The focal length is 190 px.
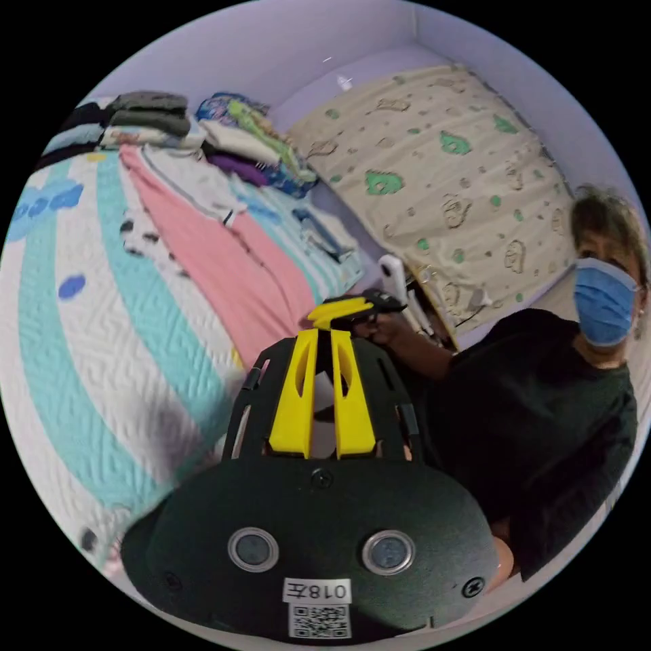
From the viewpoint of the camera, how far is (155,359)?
0.17 meters

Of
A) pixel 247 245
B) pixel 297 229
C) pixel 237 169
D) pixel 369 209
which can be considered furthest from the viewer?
pixel 369 209

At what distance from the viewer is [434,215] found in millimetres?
1137

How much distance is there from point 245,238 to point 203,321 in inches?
12.16

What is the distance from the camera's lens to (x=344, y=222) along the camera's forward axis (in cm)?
139.3

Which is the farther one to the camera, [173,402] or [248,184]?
[248,184]

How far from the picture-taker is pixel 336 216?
139.1 cm

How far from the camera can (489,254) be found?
1106mm

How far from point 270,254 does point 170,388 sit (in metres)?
0.44

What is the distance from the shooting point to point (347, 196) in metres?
1.24

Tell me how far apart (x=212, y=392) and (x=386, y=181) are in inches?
62.77

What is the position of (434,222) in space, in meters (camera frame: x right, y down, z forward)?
(0.795, -0.814, 1.162)

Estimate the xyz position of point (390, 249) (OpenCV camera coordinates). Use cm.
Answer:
(48.7, -63.2, 135.1)

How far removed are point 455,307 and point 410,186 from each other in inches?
39.22

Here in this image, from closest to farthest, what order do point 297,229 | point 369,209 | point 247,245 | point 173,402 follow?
1. point 173,402
2. point 247,245
3. point 297,229
4. point 369,209

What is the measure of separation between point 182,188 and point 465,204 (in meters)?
1.66

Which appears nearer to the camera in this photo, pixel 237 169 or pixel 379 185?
pixel 237 169

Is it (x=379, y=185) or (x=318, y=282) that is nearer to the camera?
(x=318, y=282)

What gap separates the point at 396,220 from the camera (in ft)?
4.06

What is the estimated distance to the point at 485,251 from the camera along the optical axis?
111.0 centimetres

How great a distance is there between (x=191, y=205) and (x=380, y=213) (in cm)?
129.9

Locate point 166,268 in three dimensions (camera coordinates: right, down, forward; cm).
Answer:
(-26.2, -10.2, 23.7)

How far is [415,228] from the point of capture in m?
1.23
